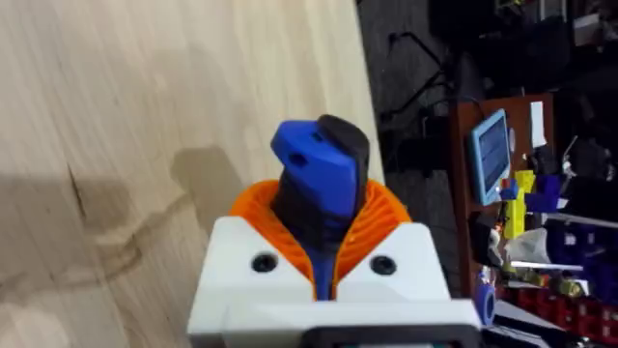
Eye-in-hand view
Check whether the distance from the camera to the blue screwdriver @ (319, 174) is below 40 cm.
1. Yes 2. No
1. Yes

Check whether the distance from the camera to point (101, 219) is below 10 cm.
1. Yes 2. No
2. No

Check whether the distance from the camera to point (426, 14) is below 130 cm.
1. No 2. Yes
1. No

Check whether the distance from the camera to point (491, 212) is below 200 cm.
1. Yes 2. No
1. Yes

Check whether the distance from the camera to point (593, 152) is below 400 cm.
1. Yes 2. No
1. Yes

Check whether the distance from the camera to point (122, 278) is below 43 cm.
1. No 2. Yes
2. Yes

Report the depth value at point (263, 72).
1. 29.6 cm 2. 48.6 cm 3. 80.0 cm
1. 29.6 cm

